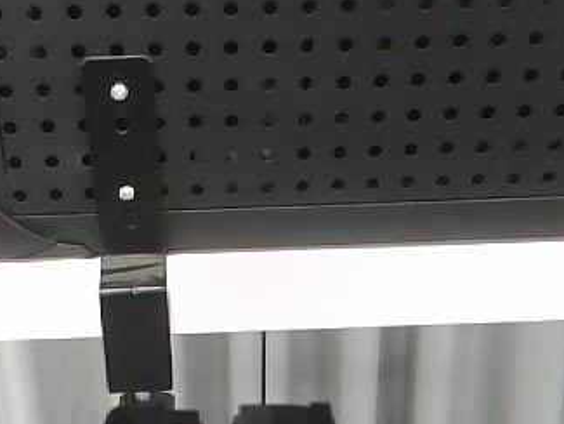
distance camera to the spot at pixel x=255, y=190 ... 39 cm.
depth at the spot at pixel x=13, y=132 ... 37 cm.
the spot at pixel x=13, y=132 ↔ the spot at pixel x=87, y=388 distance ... 99 cm.
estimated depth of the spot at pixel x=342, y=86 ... 38 cm.
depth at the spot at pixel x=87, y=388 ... 129 cm.
